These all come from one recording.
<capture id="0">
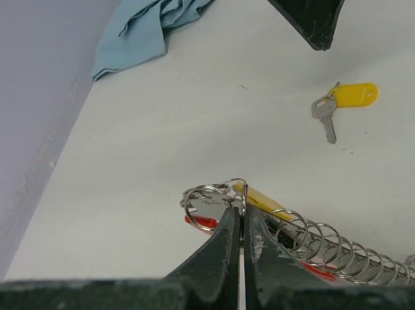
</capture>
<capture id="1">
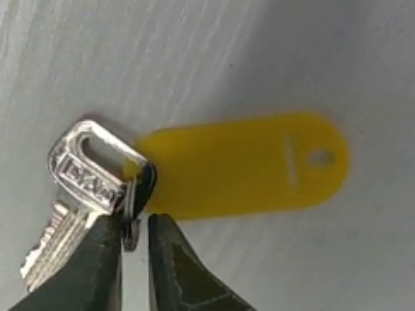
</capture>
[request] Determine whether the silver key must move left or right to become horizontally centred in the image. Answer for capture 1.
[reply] Right.
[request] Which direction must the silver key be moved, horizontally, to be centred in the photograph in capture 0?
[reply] Left.
